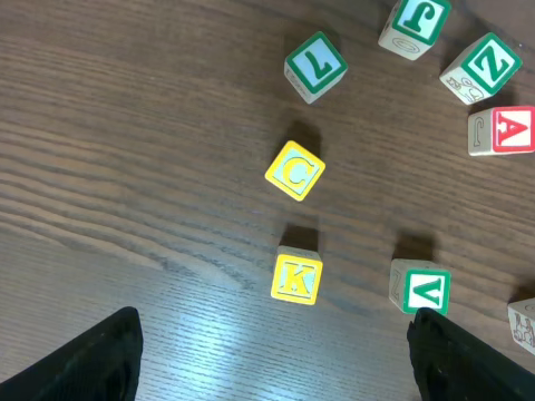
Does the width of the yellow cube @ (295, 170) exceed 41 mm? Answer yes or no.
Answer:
no
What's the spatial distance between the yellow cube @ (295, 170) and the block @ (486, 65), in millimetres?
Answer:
~139 mm
